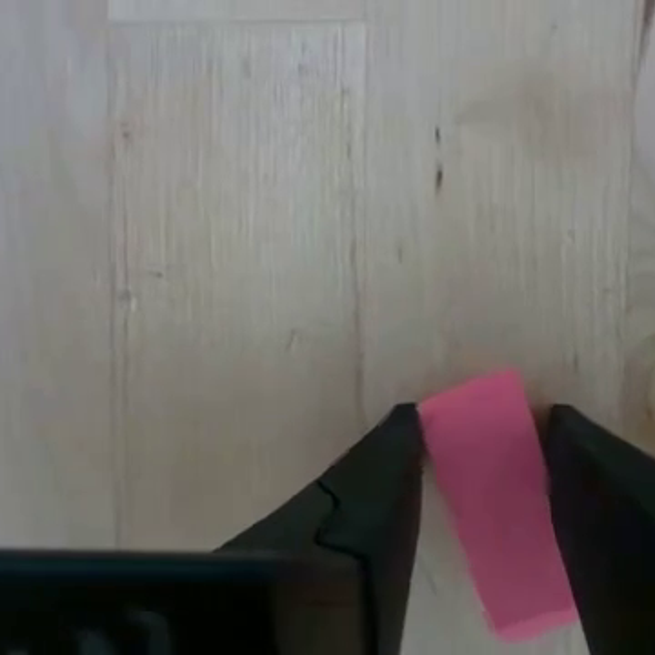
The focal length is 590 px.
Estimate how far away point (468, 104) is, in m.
0.091
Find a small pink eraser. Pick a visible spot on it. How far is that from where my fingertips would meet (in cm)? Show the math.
Where the fingertips would meet: at (467, 437), depth ≈ 11.0 cm
Small pink eraser: at (483, 443), depth ≈ 9.4 cm
Forward = object depth − fingertip depth = 9.4 − 11.0 = -1.6 cm
Right of the fingertips ≈ 0.1 cm
Down from the fingertips ≈ -0.2 cm
Straight-line distance = √(forward² + right² + down²) = √((-1.6)² + 0.1² + (-0.2)²) = 1.6 cm
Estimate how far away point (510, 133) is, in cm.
9.2
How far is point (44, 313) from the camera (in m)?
0.099
